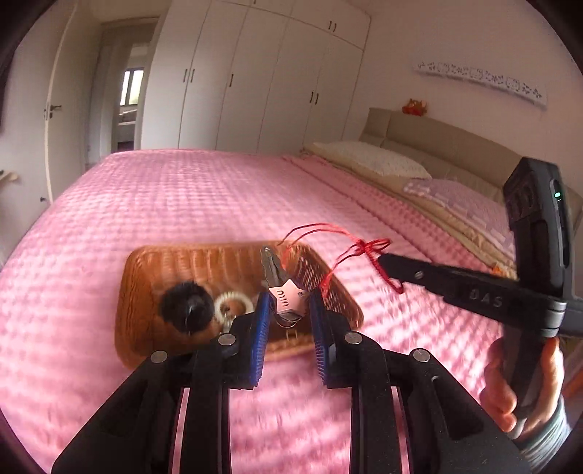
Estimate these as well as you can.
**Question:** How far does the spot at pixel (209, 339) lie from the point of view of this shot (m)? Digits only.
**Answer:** 0.24

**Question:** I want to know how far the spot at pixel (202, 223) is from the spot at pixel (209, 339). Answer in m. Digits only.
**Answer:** 0.30

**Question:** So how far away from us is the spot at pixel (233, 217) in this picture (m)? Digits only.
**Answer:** 0.54

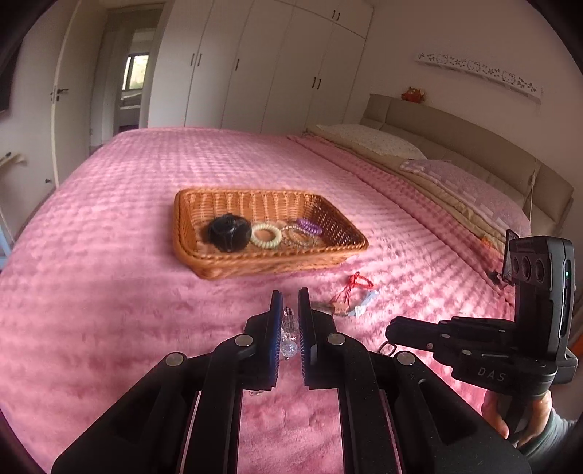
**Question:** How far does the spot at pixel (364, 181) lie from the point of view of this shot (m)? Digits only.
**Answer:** 0.94

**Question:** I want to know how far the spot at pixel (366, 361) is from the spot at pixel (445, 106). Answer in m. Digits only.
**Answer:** 2.05

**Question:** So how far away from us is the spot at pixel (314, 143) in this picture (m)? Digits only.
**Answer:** 1.40

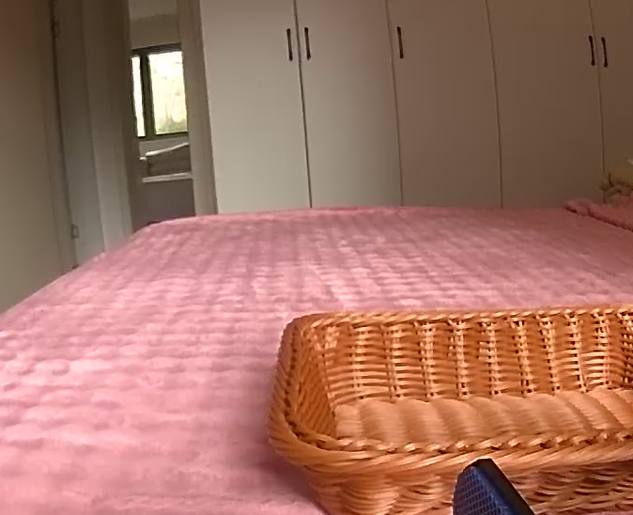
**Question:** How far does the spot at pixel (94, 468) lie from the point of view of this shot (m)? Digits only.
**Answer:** 0.31

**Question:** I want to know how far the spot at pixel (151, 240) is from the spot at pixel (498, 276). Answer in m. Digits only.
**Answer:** 0.72

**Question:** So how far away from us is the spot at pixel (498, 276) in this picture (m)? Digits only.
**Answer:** 0.75

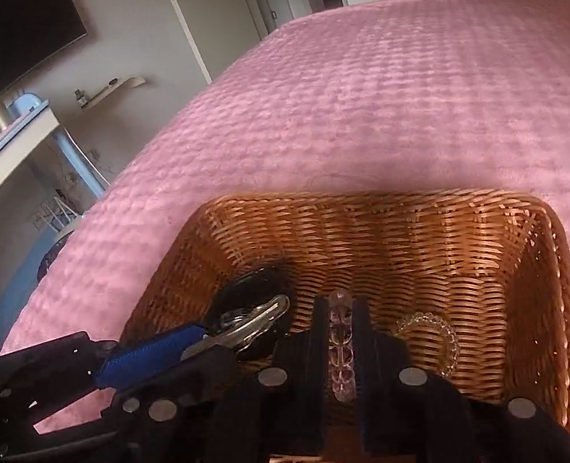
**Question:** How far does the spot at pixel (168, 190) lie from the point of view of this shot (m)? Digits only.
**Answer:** 0.50

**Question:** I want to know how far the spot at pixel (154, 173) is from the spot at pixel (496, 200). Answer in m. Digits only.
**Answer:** 0.51

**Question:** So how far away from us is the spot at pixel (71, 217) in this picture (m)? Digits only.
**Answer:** 1.42

